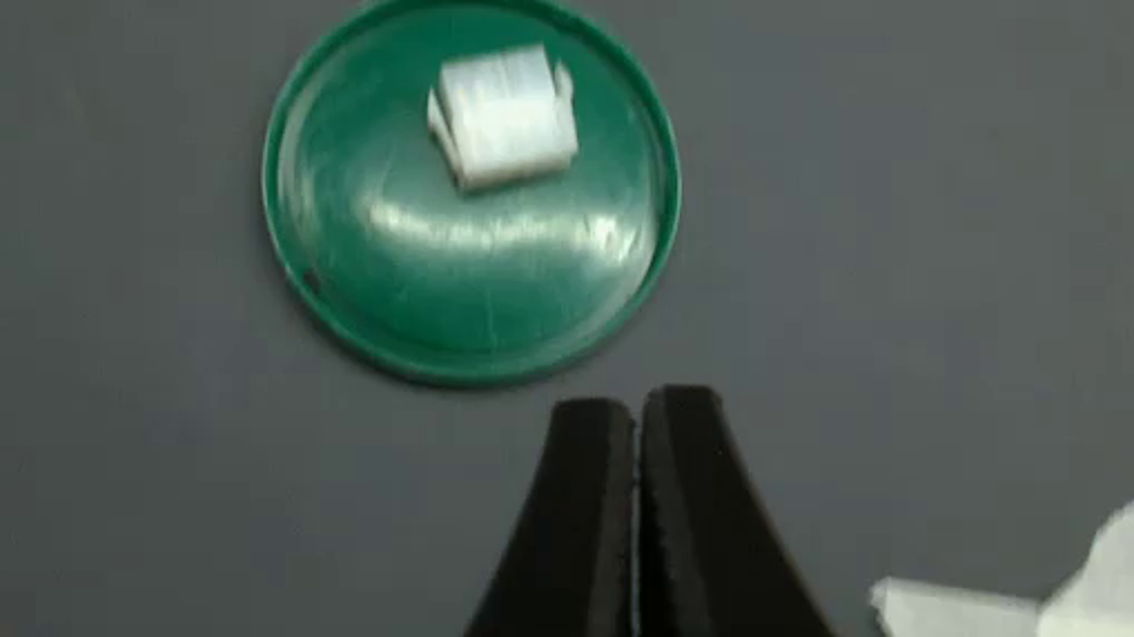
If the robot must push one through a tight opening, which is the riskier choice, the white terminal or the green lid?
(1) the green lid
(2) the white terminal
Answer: 1
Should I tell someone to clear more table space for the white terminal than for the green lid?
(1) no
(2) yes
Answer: 1
